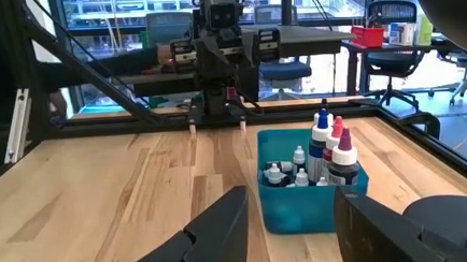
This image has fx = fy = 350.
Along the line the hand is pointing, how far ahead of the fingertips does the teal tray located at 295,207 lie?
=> 24.0 cm
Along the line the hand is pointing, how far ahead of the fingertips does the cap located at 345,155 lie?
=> 25.6 cm
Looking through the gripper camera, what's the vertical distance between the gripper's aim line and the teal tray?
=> 15.1 cm down
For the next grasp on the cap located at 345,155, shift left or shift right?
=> right
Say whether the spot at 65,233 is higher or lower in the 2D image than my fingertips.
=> lower
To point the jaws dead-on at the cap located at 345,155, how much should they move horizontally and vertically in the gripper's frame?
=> 7.9 cm right, 9.5 cm down
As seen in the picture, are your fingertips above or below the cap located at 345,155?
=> below
